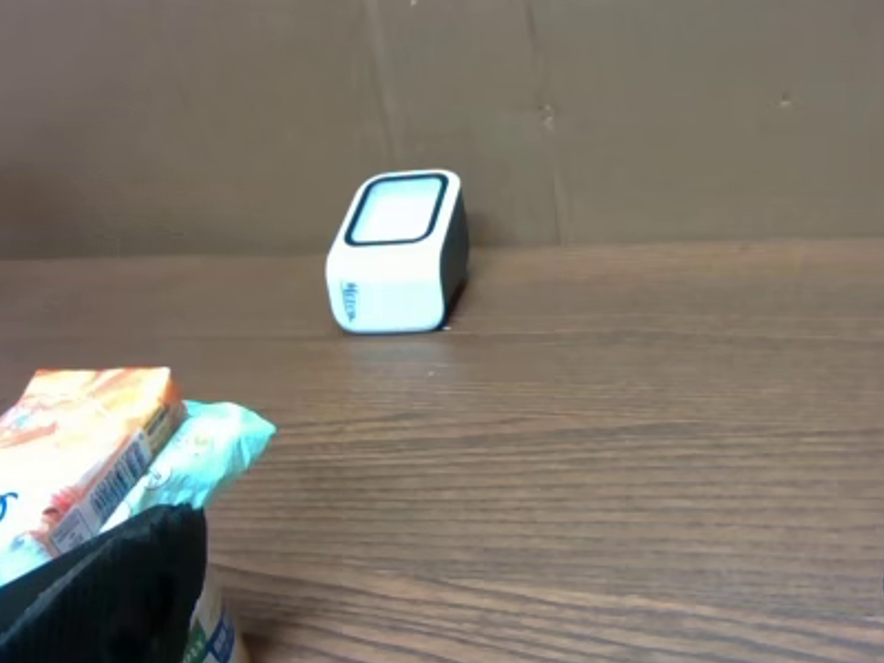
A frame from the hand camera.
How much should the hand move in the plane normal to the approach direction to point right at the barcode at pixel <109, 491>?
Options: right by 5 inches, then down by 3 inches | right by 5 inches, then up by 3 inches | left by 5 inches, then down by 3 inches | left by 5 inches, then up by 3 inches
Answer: left by 5 inches, then down by 3 inches
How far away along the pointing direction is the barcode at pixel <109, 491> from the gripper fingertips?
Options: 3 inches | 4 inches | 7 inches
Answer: 4 inches
